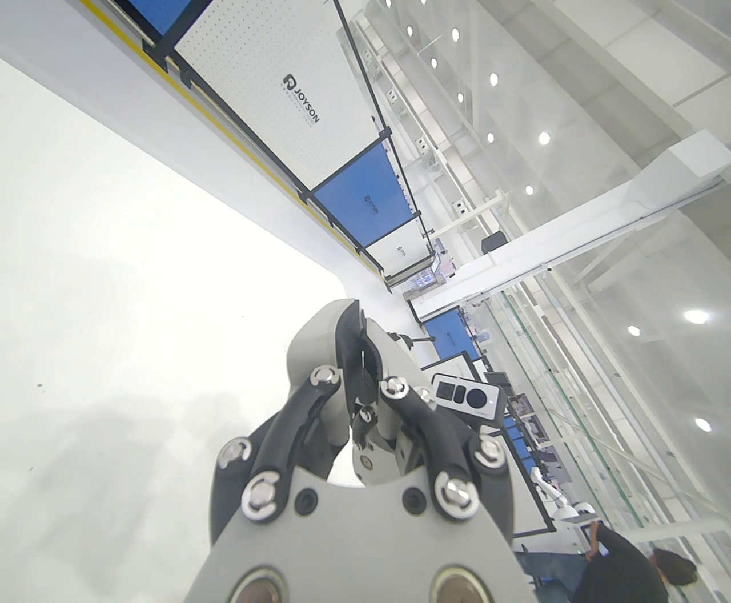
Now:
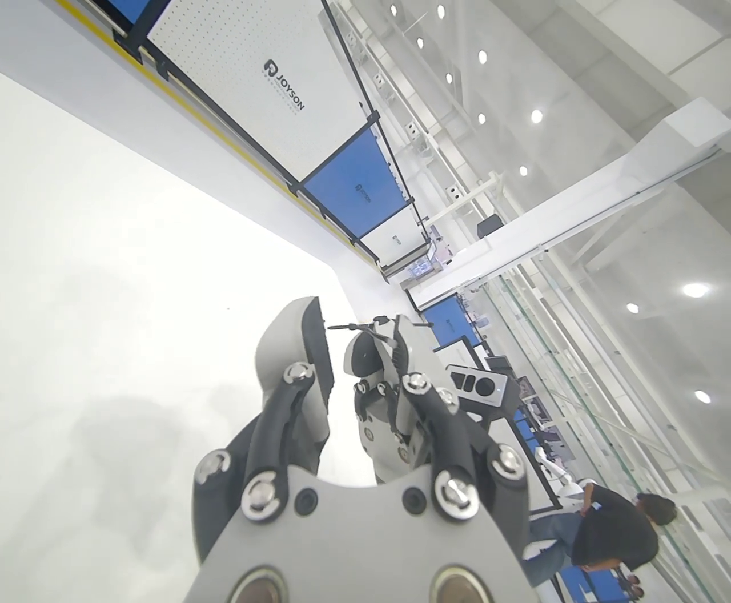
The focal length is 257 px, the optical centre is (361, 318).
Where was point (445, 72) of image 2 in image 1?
[456, 92]
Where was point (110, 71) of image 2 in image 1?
[135, 76]
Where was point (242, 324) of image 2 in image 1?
[253, 329]
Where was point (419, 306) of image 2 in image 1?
[420, 317]
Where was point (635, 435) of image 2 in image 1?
[634, 461]
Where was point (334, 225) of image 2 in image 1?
[341, 234]
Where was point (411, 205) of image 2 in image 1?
[417, 218]
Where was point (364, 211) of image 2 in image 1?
[371, 222]
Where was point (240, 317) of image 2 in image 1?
[252, 323]
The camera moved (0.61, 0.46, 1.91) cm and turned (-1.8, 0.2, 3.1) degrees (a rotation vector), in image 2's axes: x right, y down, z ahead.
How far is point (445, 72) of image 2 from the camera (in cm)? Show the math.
Same point in image 1: (456, 92)
Lens distortion: small
Without the rotation = (456, 92) rotated by (1.8, -0.2, -3.1) degrees = (445, 73)
Parallax in y = 73 - 72 = 1 px, too small to triangulate
Depth ≈ 447.9 cm
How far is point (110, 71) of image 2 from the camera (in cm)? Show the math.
Same point in image 1: (135, 76)
Lens distortion: too large to triangulate
Depth ≈ 114.3 cm
